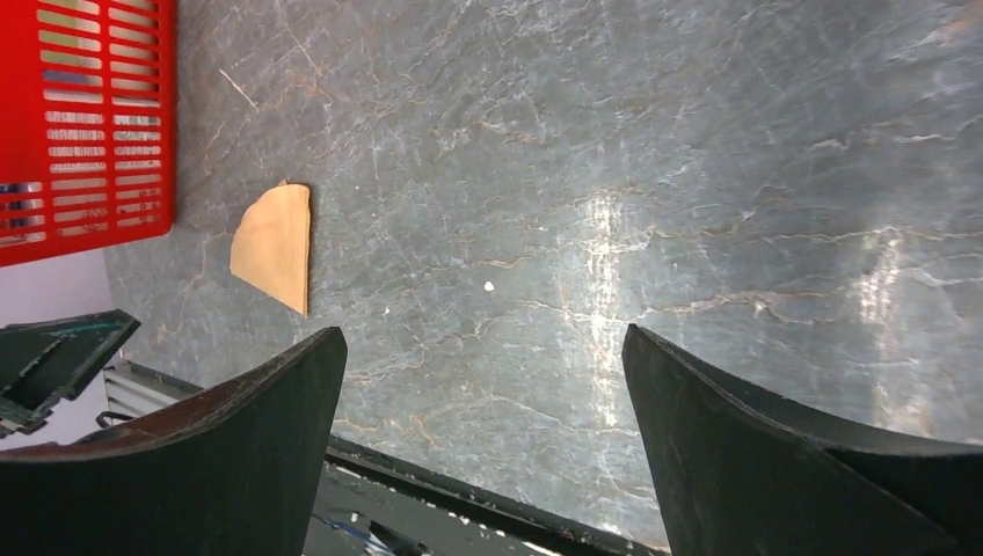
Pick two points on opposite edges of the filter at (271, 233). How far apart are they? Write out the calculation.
Real span ≈ 10.2 cm
Opposite edges: (268, 296), (274, 188)
Span in pixels = √((274 − 268)² + (296 − 188)²) = 108 px
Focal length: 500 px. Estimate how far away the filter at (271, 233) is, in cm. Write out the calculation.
Depth = focal length × real span / span in pixels = 500 × 10.2 / 108 = 47.2 cm
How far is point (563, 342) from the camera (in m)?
0.305
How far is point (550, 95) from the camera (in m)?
0.284
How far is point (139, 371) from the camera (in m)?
0.676
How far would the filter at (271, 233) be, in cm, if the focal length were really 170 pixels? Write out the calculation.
Depth = focal length × real span / span in pixels = 170 × 10.2 / 108 = 16.1 cm
